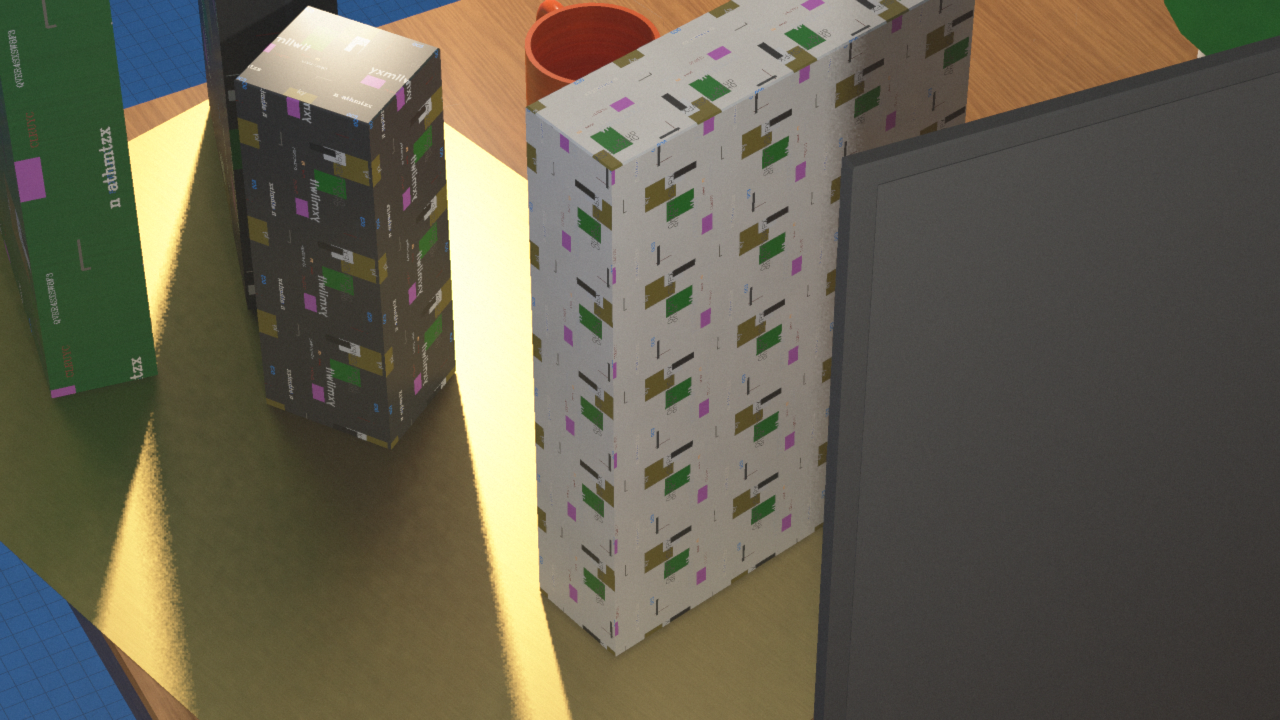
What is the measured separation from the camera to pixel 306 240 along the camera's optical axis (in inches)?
63.79

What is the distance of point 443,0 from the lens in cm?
314.7

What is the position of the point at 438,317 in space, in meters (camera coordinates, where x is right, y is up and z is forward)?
(-0.099, 0.021, 1.689)

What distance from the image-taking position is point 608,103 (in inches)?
55.97

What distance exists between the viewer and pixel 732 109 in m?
1.422

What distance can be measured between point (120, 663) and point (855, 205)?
618mm

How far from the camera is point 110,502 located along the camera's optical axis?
1.662m

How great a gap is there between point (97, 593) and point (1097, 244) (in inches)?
25.30

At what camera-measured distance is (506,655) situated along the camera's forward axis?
158.8 cm

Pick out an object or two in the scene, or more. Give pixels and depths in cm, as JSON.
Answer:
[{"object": "box", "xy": [705, 288], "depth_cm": 147.8}]

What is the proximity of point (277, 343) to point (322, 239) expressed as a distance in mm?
85

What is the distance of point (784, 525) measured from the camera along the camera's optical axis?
5.330 ft

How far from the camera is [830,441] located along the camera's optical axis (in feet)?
3.815

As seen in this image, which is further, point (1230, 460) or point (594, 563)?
point (594, 563)

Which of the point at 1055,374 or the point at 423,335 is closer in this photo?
the point at 1055,374

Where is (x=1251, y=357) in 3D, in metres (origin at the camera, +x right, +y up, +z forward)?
(0.217, 0.001, 1.217)

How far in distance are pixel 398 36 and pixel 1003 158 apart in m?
0.556

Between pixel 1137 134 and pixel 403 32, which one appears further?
pixel 403 32
